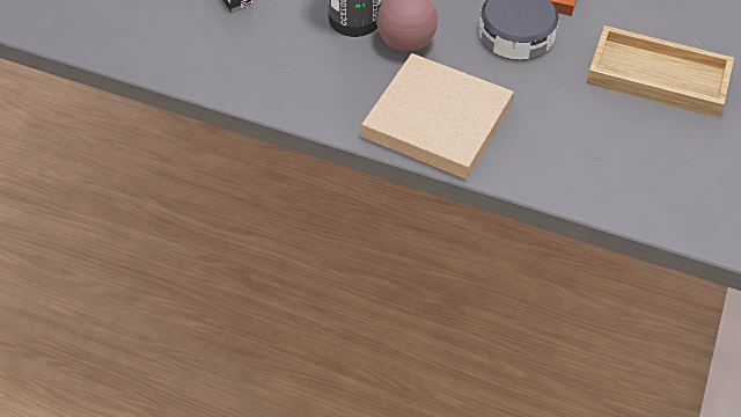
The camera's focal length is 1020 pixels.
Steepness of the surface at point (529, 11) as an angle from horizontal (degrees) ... 0
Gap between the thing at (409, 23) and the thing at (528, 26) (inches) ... 2
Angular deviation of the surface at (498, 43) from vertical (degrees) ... 1
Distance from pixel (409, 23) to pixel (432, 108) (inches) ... 4
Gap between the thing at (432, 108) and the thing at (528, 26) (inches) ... 2
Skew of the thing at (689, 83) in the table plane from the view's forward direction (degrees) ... 70
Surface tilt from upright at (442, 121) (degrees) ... 90
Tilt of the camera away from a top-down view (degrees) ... 36
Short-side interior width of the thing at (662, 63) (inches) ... 2
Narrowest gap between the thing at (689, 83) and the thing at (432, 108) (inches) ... 3
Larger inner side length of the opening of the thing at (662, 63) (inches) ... 5
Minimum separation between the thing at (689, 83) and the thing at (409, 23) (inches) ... 7
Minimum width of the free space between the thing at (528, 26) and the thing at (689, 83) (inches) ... 2
